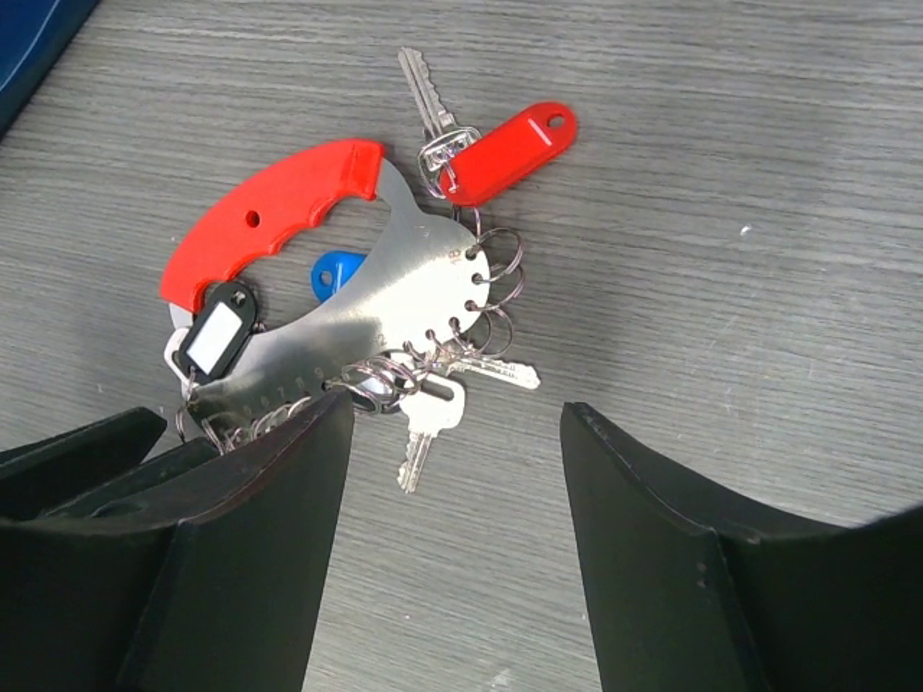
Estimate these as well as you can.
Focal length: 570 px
If you rotated this photo by 180 degrees, would the silver key at (434, 414) be the higher of the two, compared with the red handle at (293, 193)?
Answer: yes
Measuring sideways from the red handle, which edge of the frame, right or left, could a ruler reach in the shortest distance?
Answer: left
Suppose the silver key at (434, 414) got nudged directly away from the red handle. Would it move to the left or right in the image?
Answer: right
